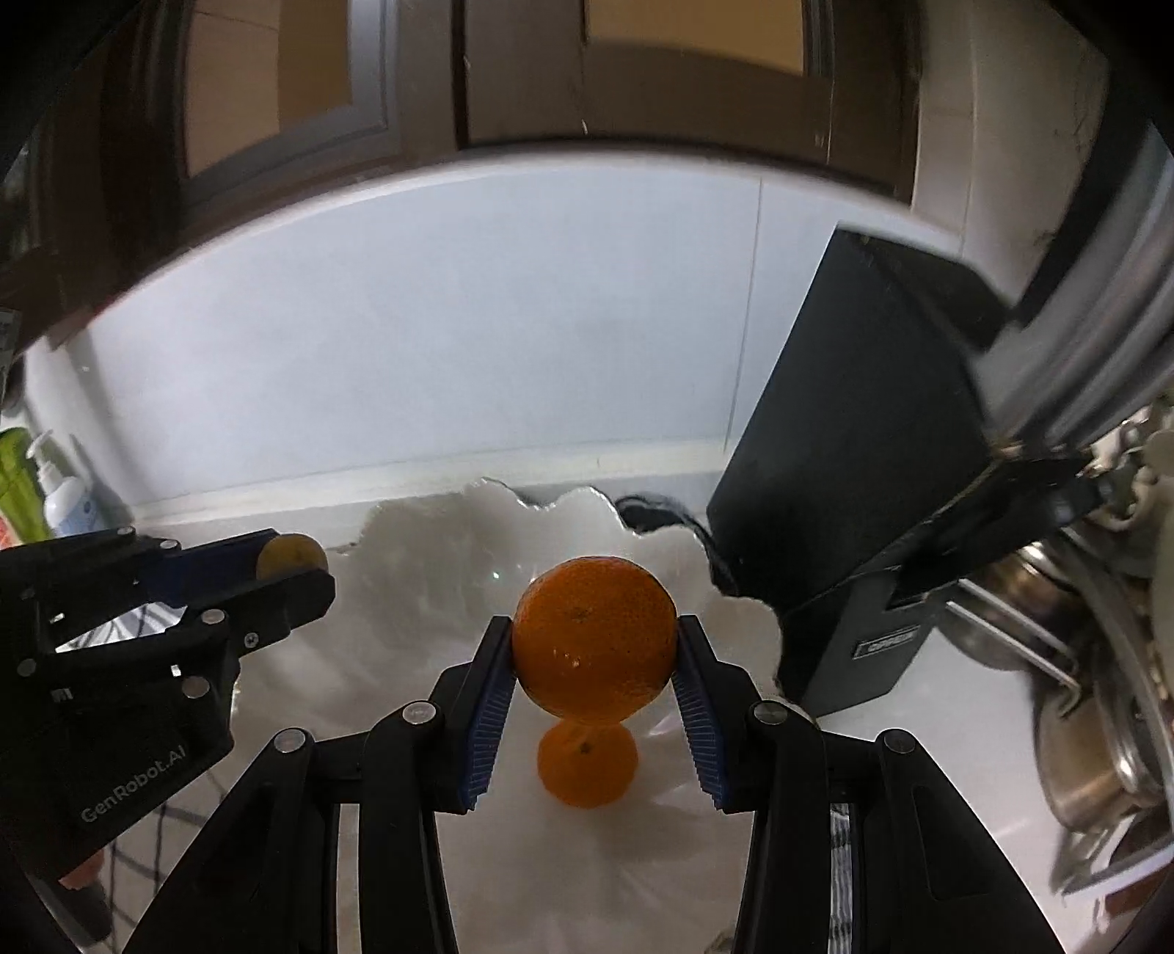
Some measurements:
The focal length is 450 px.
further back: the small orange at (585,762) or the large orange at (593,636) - The small orange
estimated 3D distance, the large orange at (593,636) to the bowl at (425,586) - 0.187 metres
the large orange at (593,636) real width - 0.041 metres
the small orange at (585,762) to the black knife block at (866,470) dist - 0.162 metres
